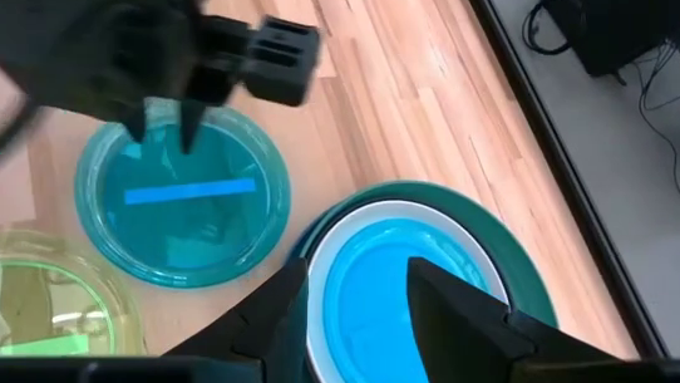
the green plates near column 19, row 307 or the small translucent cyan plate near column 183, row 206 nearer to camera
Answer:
the green plates
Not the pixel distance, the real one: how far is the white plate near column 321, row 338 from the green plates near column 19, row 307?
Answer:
19.4 centimetres
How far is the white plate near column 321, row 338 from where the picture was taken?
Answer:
27.7 centimetres
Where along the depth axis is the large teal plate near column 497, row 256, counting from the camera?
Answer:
36.7 centimetres
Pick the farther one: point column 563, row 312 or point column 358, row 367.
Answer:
point column 563, row 312
